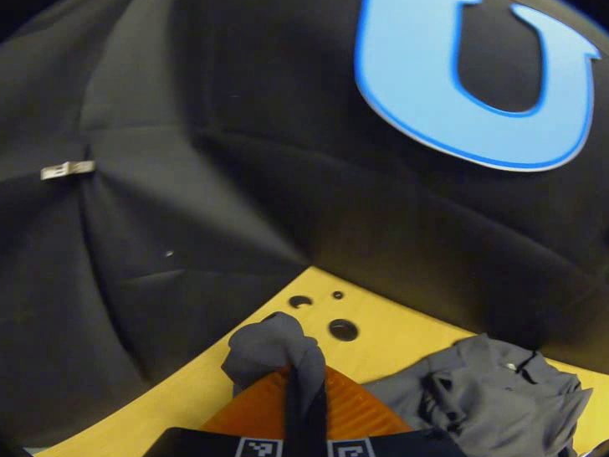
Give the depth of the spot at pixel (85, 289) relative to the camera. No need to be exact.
Around 40 centimetres.
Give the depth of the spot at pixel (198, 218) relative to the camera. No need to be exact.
Around 49 centimetres.
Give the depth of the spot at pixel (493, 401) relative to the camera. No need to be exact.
Around 22 centimetres.
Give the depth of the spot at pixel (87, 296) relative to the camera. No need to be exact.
Around 40 centimetres.
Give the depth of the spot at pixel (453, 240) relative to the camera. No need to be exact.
Around 33 centimetres.
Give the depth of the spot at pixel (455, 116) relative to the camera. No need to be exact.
Around 24 centimetres.
